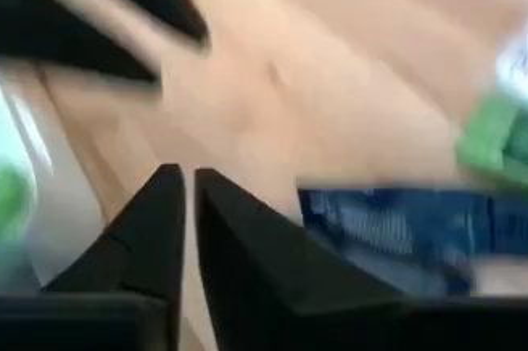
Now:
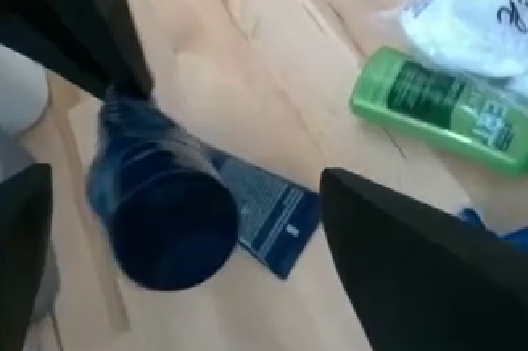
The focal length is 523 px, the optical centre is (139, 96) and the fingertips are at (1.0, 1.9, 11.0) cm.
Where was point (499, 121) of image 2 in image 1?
out of view
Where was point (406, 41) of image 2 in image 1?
[517, 94]
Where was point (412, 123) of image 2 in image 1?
out of view
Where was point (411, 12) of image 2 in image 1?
[521, 69]
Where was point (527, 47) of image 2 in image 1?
out of view
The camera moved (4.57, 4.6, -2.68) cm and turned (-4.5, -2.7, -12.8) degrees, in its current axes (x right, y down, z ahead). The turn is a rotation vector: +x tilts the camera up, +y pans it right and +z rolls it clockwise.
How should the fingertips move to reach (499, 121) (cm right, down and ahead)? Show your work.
In image 1: out of view, so can't triangulate
Depth by eye ≈ 22.0 cm
Right of the camera ≈ 15.3 cm
Down from the camera ≈ 1.1 cm
Offset = (right, down, depth) − fingertips = (15.3, 1.1, 22.0) − (1.0, 1.9, 11.0) = (14.3, -0.8, 11.0) cm
If I closed now, would that point be between the fingertips? no
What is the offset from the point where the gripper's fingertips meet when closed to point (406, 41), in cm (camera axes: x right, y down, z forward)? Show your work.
In image 1: (517, 94)
Lens distortion: small
Without the rotation = (517, 94) rotated by (4.5, 2.7, 12.8) degrees = (550, 142)
Parallax in x = 550 − 406 = 144 px
Pixels from centre = 550 − 139 = 411 px
Depth = (focal length × move right − pixels from centre × move ahead) / parallax = (523 × 4.57 − 411 × (-2.68)) / 144 = (2390.11 − (-1101.48)) / 144 = 3491.59 / 144 = 24.2 cm
Right of the camera = (x − centre x) × depth / focal length = (406 − 139) × 24.2 / 523 = 12.4 cm
Down from the camera = (y − centre y) × depth / focal length = (41 − 96) × 24.2 / 523 = -2.5 cm
Offset = (right, down, depth) − fingertips = (12.4, -2.5, 24.2) − (1.0, 1.9, 11.0) = (11.4, -4.4, 13.2) cm
If I closed now, would that point be between the fingertips? no
